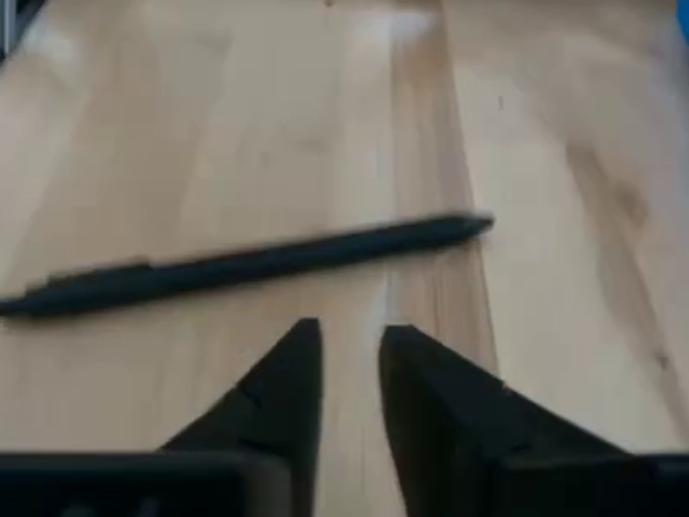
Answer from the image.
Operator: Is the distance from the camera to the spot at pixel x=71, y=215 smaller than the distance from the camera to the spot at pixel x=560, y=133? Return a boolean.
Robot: true
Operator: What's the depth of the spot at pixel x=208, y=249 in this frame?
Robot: around 16.6 cm
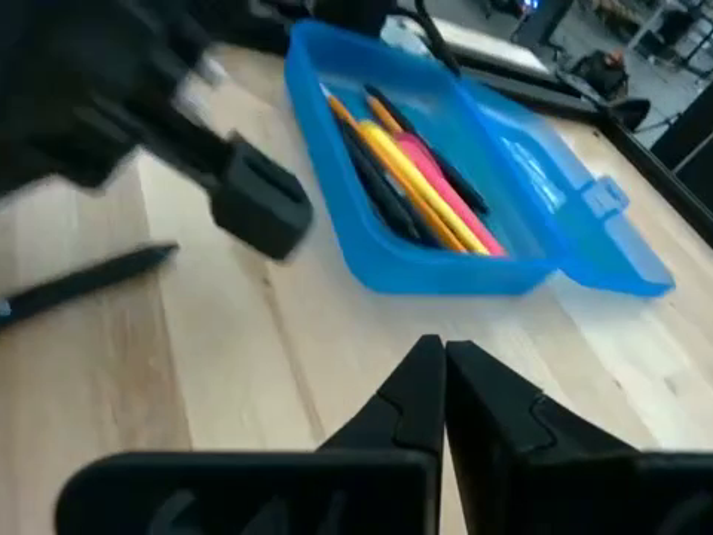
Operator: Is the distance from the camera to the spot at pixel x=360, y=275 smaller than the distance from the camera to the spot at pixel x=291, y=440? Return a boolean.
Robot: false
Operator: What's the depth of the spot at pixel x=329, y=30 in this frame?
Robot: around 33.9 cm
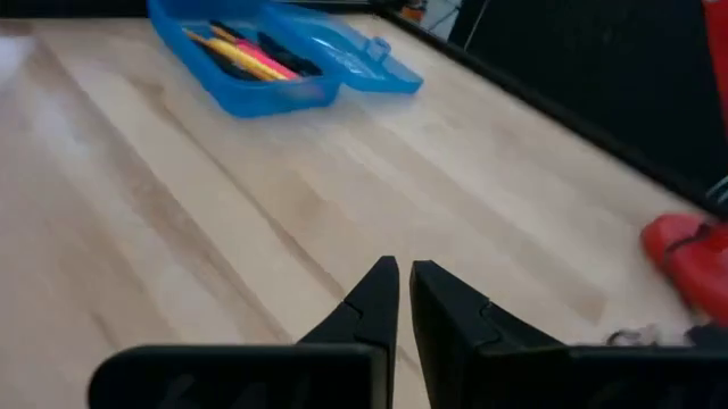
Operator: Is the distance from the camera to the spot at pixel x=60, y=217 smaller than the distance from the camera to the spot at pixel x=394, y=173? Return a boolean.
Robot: true
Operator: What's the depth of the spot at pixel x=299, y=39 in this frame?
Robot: around 44.8 cm
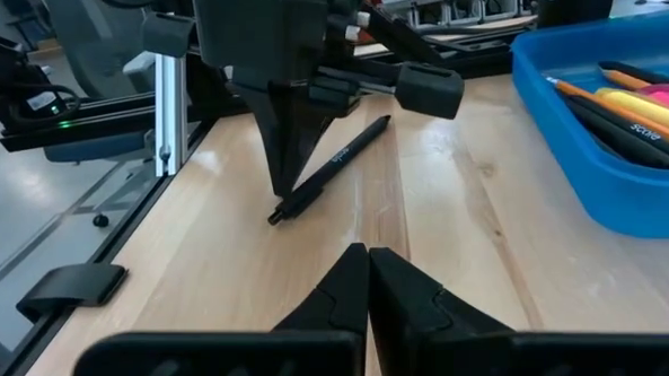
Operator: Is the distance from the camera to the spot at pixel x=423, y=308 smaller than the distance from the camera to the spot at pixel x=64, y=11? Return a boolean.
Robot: true
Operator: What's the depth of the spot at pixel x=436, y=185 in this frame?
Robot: around 22.6 cm
